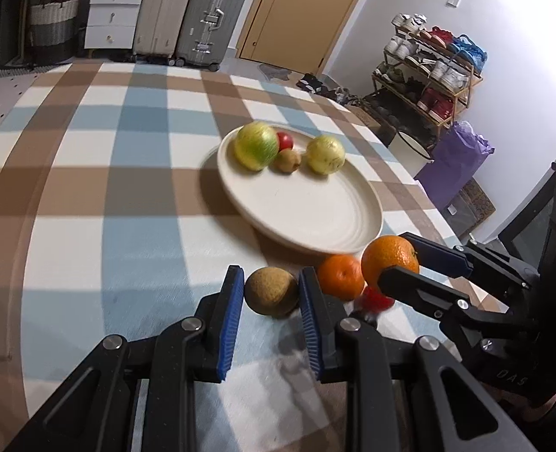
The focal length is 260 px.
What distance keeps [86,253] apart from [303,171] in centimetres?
25.7

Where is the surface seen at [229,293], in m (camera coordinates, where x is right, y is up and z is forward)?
(-0.019, -0.026, 0.099)

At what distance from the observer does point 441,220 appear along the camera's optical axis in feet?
1.376

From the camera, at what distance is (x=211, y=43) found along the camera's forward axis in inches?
54.04

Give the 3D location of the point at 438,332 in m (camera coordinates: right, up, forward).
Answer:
(0.182, -0.124, 0.241)

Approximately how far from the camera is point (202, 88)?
387 millimetres

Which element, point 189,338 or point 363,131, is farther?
point 363,131

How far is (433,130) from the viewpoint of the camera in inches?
54.60

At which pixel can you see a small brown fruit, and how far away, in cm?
(272, 290), 11.9 cm

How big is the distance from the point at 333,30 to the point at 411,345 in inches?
108.42

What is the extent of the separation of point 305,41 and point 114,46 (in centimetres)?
170.2

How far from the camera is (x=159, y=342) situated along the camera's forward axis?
6.9 centimetres

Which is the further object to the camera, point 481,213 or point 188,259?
point 481,213

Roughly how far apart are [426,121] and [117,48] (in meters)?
2.102

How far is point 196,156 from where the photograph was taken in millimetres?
270

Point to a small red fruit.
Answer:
(374,298)

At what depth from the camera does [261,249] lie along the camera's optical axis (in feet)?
0.744

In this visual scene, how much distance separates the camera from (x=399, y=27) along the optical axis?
4.161 feet

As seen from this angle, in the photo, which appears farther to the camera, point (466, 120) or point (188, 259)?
point (466, 120)
